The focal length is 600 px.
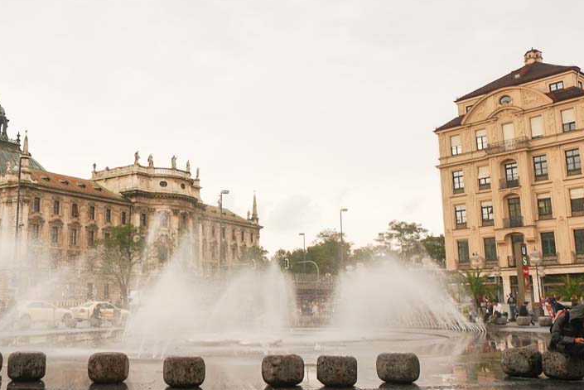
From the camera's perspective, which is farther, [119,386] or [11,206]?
[11,206]

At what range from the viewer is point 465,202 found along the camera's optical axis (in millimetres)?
58746

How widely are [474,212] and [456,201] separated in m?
2.27

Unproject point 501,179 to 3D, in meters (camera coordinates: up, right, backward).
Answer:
(1.45, 19.18, -56.54)

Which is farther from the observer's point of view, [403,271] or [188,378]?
[403,271]

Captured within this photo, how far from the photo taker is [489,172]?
57662 mm

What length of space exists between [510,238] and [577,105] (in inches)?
498

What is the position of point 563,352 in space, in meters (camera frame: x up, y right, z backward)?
(-2.80, 4.81, -11.03)

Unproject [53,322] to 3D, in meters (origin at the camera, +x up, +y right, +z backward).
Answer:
(-7.44, -13.89, -33.71)

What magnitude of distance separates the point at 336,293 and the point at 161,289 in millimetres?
17129

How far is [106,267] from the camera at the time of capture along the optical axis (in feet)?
240

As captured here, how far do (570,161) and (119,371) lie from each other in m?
51.1

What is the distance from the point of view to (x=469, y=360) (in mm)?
14895

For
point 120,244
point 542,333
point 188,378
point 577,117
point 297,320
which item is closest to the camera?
point 188,378

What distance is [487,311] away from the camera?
36.4m

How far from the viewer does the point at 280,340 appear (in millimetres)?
21931

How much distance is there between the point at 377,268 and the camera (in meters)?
34.7

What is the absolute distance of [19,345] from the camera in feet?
65.4

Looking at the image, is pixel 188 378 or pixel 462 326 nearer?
pixel 188 378

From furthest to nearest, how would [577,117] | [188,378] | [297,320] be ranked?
[577,117] > [297,320] > [188,378]

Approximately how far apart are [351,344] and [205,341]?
17.2 feet

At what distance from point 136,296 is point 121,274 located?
102ft

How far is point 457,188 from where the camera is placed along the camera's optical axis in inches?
2352
